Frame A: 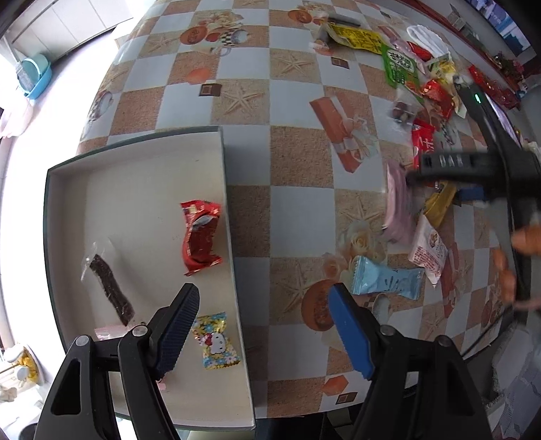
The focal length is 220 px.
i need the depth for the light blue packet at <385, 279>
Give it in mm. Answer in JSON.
{"answer_mm": 189}
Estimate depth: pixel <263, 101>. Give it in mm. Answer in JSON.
{"answer_mm": 213}
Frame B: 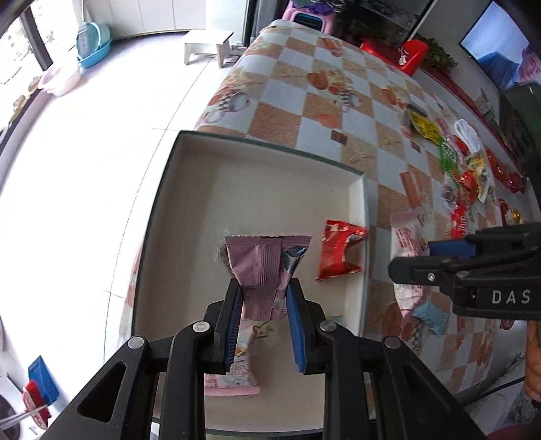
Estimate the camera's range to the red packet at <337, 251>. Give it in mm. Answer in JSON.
{"answer_mm": 200}
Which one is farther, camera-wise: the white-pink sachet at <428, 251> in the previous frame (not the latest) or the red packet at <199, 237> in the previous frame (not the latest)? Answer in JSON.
{"answer": "white-pink sachet"}
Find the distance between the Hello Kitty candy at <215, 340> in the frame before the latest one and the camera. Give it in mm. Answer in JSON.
{"answer_mm": 168}
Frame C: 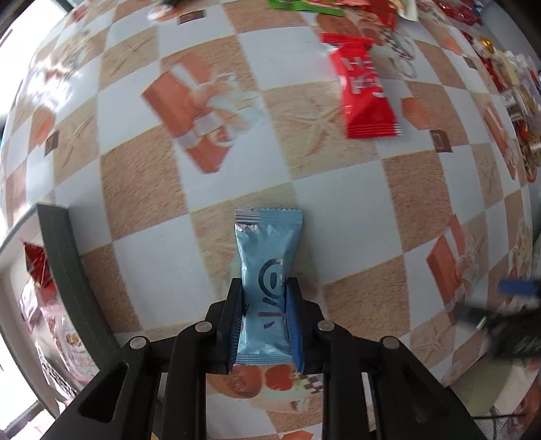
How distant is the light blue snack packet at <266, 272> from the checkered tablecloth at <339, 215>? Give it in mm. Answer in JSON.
{"answer_mm": 56}
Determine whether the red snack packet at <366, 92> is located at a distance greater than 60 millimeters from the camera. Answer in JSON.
{"answer": true}
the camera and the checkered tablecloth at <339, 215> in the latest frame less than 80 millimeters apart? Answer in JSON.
{"answer": false}
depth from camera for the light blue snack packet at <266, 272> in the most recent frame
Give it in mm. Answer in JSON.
{"answer_mm": 108}
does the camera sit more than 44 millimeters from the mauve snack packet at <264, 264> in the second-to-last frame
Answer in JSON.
{"answer": true}
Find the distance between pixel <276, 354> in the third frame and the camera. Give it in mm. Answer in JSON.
{"answer_mm": 102}
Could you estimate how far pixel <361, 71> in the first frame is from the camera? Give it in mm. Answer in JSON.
{"answer_mm": 232}
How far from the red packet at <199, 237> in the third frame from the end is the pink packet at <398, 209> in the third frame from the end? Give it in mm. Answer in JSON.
{"answer_mm": 205}
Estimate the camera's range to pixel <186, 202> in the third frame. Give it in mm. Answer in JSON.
{"answer_mm": 124}
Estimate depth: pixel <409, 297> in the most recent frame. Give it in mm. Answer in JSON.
{"answer_mm": 130}
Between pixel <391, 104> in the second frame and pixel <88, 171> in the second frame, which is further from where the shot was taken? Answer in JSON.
{"answer": "pixel <88, 171> in the second frame"}
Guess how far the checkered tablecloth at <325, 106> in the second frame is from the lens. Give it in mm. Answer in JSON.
{"answer_mm": 302}
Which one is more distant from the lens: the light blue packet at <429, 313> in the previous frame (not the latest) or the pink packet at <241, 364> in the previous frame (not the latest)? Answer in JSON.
{"answer": "light blue packet"}
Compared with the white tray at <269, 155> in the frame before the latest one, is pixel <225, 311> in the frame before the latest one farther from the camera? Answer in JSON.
{"answer": false}
